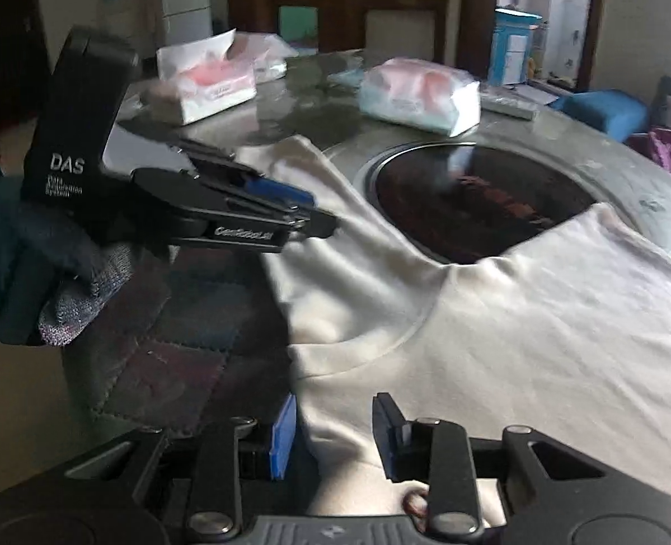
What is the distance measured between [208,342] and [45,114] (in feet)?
0.478

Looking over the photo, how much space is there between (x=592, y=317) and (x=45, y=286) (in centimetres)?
32.5

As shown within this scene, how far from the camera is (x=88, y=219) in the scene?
17.6cm

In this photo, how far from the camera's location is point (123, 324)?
0.750 feet

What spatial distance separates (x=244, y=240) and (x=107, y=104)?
9.8cm

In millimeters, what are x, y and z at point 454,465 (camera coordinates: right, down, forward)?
(23, 37, 72)

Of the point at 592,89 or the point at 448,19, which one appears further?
the point at 448,19

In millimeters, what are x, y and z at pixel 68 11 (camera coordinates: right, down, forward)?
(-2847, -2907, 3116)

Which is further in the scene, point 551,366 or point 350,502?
point 551,366

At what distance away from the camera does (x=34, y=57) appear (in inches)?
121.24

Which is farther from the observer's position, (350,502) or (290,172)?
(290,172)

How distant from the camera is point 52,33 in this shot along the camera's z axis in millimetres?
3136

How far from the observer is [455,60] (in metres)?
2.289

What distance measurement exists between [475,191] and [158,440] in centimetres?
34.1

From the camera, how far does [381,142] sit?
426 millimetres

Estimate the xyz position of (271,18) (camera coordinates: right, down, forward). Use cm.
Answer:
(-58.9, -240.9, 334.8)

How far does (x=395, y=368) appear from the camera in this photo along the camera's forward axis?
19.7 cm

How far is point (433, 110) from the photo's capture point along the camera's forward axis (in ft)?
1.390

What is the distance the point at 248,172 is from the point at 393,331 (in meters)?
0.143

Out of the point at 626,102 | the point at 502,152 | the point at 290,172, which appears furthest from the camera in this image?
the point at 626,102

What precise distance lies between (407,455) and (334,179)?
0.930 feet

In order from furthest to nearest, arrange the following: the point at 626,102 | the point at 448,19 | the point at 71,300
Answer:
1. the point at 448,19
2. the point at 626,102
3. the point at 71,300

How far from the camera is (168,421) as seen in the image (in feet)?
0.590
